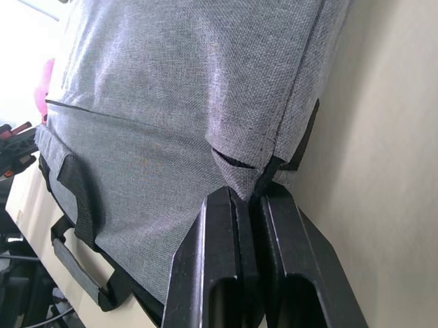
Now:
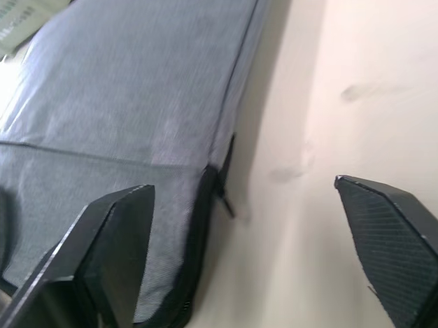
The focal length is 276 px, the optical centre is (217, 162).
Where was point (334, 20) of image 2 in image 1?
out of view
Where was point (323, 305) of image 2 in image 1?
out of view
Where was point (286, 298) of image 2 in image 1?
out of view
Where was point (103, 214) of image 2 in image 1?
on the gripper
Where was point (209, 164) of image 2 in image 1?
moved
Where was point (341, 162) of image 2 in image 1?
out of view
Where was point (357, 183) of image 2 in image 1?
on the gripper
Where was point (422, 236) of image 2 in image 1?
on the gripper
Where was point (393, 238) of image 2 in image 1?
on the gripper
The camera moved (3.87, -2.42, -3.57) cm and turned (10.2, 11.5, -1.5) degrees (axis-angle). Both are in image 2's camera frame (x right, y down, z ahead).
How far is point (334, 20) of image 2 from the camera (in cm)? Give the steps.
Match in image 1: out of view, so can't triangulate
Depth by eye ≈ 16.4 cm
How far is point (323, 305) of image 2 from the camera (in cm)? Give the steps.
Match in image 1: out of view, so can't triangulate
Depth by eye ≈ 10.3 cm
